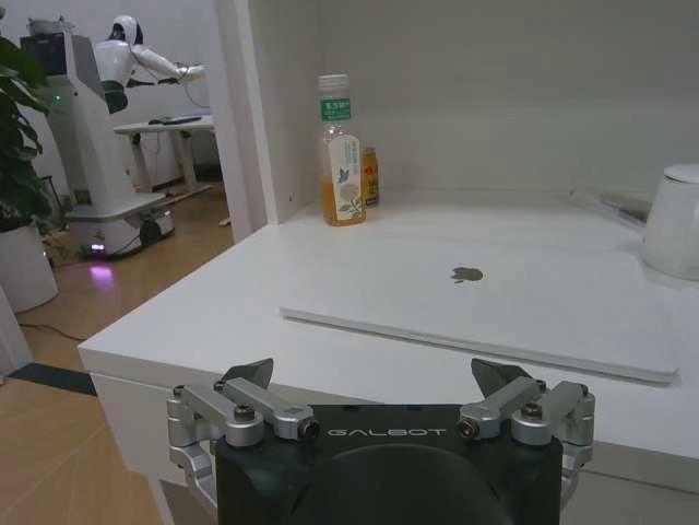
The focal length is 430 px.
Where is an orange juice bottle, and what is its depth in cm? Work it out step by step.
Pixel: (341, 150)
Edges: (333, 74), (345, 225)
Apparent span = sqrt((345 - 333)^2 + (225 - 74)^2) = 151 px
True span ≈ 20.2 cm
Depth = focal length * true span / apparent span = 430 * 20.2 / 151 = 57.5 cm
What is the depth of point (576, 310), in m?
0.351
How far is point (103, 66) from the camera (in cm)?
262.2
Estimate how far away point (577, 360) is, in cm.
29.4
